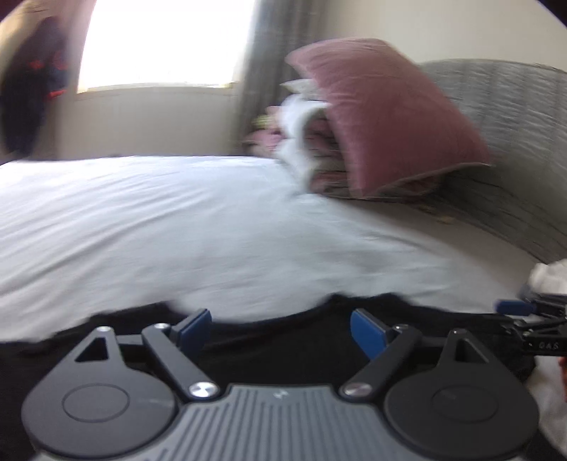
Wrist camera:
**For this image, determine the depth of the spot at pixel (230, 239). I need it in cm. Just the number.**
38.7

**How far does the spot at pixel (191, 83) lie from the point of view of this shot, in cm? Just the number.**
181.8

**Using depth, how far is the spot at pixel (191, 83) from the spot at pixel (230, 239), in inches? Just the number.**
82.6

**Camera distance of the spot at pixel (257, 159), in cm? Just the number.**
115.6

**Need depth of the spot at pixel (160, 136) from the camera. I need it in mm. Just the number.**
1849

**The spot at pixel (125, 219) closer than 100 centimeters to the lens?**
Yes

